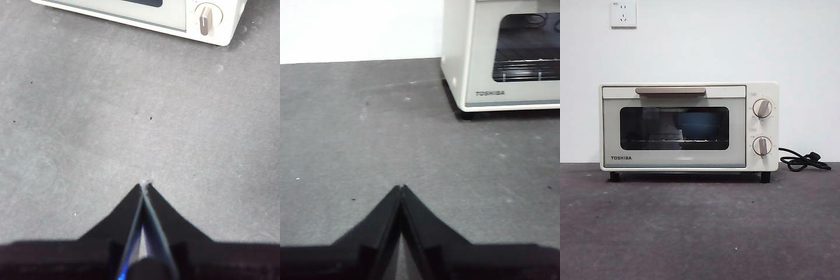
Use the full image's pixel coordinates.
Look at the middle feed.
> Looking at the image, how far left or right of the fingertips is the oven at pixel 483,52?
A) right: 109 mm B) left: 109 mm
A
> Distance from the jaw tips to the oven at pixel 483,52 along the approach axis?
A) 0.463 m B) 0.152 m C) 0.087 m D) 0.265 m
D
